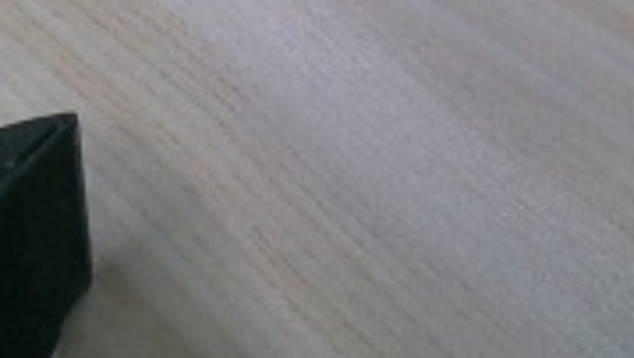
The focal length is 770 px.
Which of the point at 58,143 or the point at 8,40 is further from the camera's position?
the point at 8,40

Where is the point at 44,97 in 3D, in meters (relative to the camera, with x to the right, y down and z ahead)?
(-0.039, -0.012, 0.113)

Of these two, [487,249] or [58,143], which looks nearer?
[58,143]

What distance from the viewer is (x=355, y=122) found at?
4.27 inches

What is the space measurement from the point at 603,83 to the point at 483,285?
35mm

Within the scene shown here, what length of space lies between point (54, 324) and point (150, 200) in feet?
0.093

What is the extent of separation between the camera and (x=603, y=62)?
0.109 m

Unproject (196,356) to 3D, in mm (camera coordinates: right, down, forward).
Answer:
(-15, 21, 99)

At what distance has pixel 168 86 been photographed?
11.2cm

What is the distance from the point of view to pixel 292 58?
11.3 cm

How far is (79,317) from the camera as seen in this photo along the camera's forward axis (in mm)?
102

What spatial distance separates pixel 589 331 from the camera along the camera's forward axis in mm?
96

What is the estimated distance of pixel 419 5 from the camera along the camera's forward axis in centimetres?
11.5

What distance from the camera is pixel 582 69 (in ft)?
0.358

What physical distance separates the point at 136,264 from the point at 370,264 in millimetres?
30

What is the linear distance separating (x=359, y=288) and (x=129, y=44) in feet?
0.164

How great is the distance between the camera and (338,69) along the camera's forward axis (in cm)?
11.1

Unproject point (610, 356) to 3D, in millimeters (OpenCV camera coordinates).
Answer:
(36, 22, 95)

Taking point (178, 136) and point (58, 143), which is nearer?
point (58, 143)
